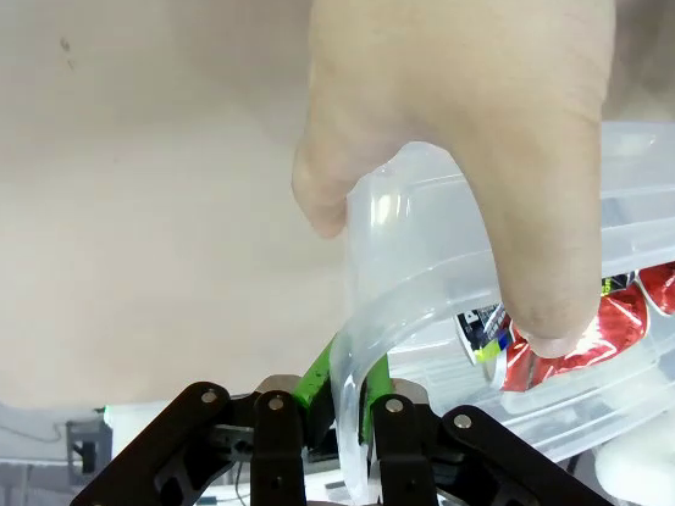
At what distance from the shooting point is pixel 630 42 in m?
0.277

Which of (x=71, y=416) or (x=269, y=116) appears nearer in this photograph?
(x=269, y=116)

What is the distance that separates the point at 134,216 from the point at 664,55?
1.546ft

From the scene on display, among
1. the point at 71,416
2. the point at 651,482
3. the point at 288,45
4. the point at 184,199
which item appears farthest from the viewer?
the point at 71,416

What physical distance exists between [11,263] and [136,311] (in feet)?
0.420

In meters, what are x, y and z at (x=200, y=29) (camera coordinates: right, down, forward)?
(-0.081, -0.133, 0.231)

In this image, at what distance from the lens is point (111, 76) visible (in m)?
0.237

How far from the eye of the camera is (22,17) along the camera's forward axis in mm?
193

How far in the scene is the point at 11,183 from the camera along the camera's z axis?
0.878 ft

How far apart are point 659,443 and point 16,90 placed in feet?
2.942

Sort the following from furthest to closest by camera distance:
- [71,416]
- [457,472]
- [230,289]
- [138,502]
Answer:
[71,416] > [230,289] > [457,472] > [138,502]

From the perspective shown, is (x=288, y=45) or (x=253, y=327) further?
(x=253, y=327)

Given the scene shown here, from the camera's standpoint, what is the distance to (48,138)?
25.3 cm

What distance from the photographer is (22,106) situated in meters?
0.232

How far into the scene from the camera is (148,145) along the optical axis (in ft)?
0.908

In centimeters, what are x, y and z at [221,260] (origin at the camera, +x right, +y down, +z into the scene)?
(-9.7, 0.6, 36.1)

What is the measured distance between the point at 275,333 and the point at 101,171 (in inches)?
9.39

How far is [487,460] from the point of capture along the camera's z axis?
0.310 feet

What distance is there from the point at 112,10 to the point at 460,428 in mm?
270

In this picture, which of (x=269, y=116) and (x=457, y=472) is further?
(x=269, y=116)

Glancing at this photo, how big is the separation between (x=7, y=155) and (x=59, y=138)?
0.156ft

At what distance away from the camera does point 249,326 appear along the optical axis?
42.8 centimetres

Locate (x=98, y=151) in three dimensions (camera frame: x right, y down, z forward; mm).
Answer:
(-165, -70, 270)
